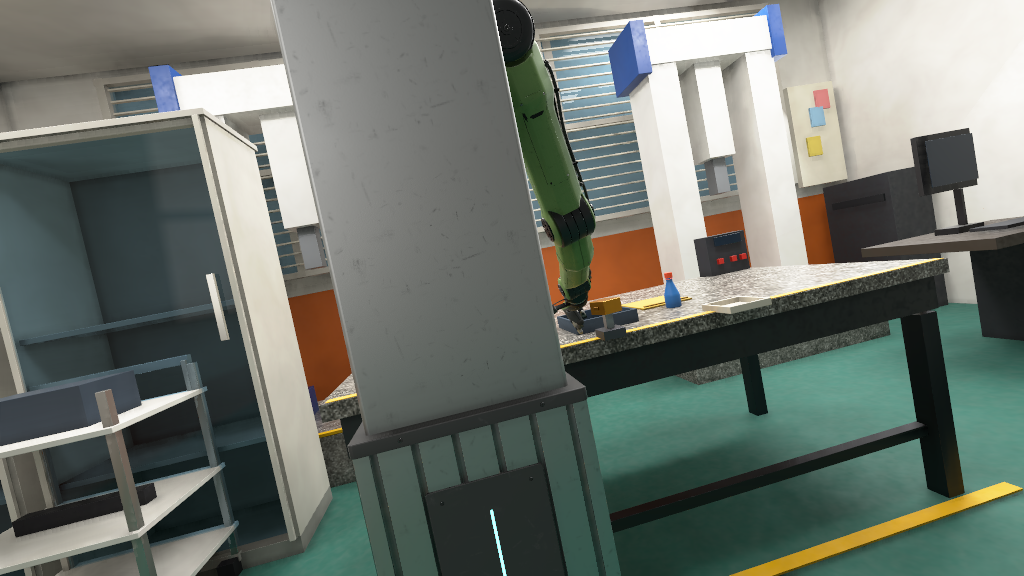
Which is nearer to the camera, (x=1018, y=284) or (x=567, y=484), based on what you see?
(x=567, y=484)

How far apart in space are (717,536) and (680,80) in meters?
3.594

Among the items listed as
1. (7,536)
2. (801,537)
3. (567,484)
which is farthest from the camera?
(7,536)

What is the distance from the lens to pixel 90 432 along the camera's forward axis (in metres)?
1.358

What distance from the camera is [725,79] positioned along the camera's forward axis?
149.17 inches

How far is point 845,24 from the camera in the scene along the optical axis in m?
4.293

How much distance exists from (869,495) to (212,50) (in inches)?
200.78

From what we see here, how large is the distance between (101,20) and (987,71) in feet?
21.858

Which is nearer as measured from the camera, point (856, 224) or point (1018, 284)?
point (1018, 284)

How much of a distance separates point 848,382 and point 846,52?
3.743 m

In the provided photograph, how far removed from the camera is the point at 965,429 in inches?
74.18

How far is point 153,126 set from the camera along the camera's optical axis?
1.841 meters

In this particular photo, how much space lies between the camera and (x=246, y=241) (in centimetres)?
203.1

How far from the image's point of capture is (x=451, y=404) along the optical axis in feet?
1.529

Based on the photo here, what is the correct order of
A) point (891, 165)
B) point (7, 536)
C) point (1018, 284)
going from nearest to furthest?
point (7, 536) < point (1018, 284) < point (891, 165)

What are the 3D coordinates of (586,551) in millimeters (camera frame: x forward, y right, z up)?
(477, 85, -300)

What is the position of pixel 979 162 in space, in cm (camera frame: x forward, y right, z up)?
(348.4, 389.0, 104.4)

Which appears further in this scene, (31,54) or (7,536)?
(31,54)

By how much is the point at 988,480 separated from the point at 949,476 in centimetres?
20.7

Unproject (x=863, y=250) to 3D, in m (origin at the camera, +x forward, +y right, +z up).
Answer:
(2.802, 2.353, 0.251)

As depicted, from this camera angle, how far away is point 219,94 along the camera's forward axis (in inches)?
109.73

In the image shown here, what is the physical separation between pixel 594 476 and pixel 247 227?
7.176ft

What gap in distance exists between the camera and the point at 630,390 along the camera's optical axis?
3265 millimetres
